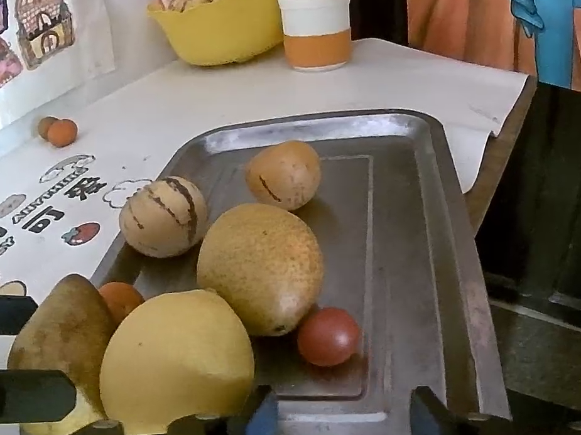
Q1. To list the orange fruit at (123, 297) after the small red tomato at (329, 334) when naming things across the image from one edge to the other, which edge, left or right, do you begin at?
A1. right

Q2. A tight bounding box around the yellow fruit at (179, 357) must grow to also include the small red tomato at (329, 334). Which side edge has to be pushed outward, the left or right one?
A2. right

